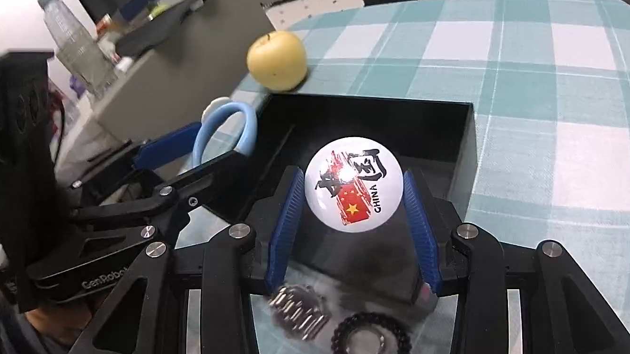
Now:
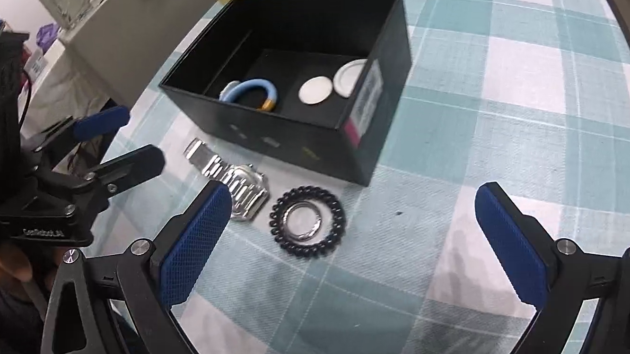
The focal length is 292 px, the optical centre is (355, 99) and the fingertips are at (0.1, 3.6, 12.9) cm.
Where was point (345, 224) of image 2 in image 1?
[410, 350]
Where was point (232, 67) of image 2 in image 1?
[278, 165]
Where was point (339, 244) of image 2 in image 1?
out of view
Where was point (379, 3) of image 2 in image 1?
[451, 115]
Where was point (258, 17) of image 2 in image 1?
[303, 113]
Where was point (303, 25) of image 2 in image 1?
[355, 125]
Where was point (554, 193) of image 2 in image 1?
[617, 300]
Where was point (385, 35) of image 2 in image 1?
[462, 161]
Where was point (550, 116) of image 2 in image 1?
[619, 217]
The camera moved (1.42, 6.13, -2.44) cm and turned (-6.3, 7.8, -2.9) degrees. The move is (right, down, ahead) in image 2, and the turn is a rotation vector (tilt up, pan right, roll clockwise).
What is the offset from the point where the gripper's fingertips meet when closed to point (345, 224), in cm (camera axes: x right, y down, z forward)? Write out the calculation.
Same point in image 1: (410, 350)
Lens distortion: too large to triangulate
Depth by eye ≈ 17.3 cm
Right of the camera ≈ -0.7 cm
Down from the camera ≈ 8.0 cm
Offset = (right, down, depth) − fingertips = (-0.7, 8.0, 17.3) − (0.1, 3.6, 12.9) = (-0.8, 4.4, 4.4) cm
Is that point where the fingertips would close? no
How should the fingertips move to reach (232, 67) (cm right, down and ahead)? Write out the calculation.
Same point in image 1: (278, 165)
Lens distortion: too large to triangulate
Depth by eye ≈ 26.9 cm
Right of the camera ≈ -12.1 cm
Down from the camera ≈ -3.2 cm
Offset = (right, down, depth) − fingertips = (-12.1, -3.2, 26.9) − (0.1, 3.6, 12.9) = (-12.2, -6.8, 14.0) cm
Is that point where the fingertips would close? no
